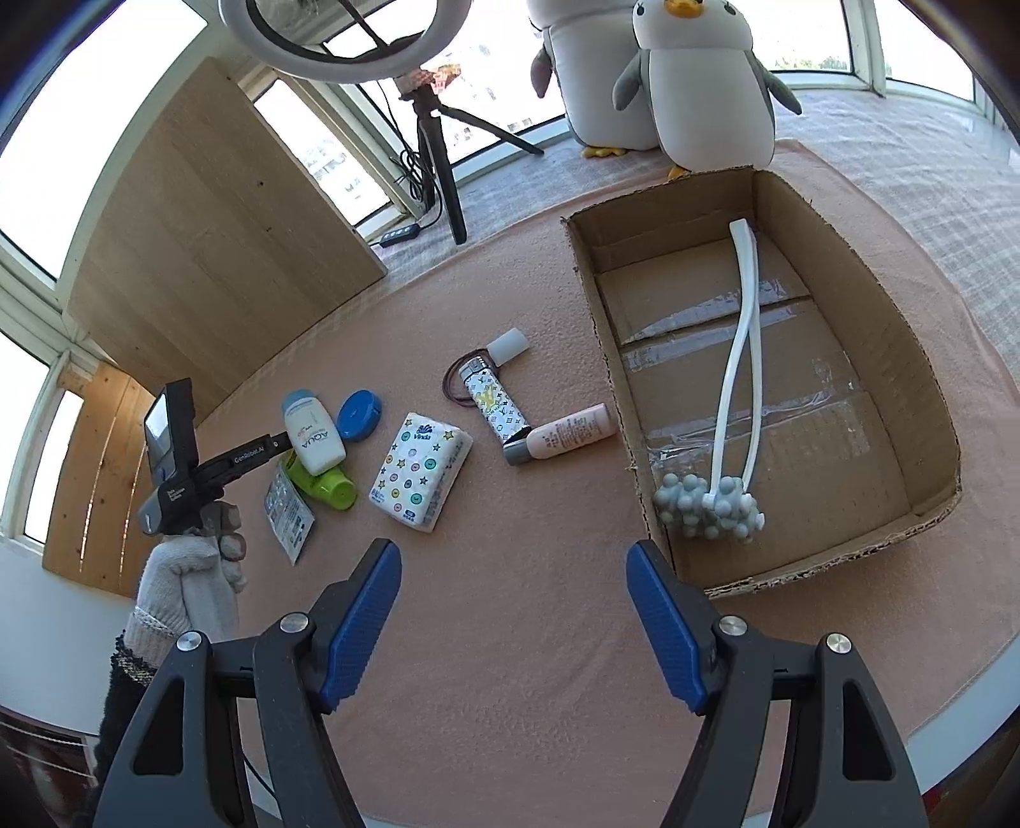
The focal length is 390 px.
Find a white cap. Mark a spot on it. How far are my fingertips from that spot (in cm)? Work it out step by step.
Where the fingertips would meet: at (515, 550), depth ≈ 12.9 cm
White cap: at (511, 343), depth ≈ 29.3 cm
Forward = object depth − fingertip depth = 29.3 − 12.9 = 16.4 cm
Right of the fingertips ≈ -0.2 cm
Down from the fingertips ≈ -11.2 cm
Distance = √(forward² + right² + down²) = √(16.4² + (-0.2)² + (-11.2)²) = 19.9 cm
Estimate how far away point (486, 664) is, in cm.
21.7
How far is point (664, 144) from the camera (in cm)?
27.4
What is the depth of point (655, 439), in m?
0.223
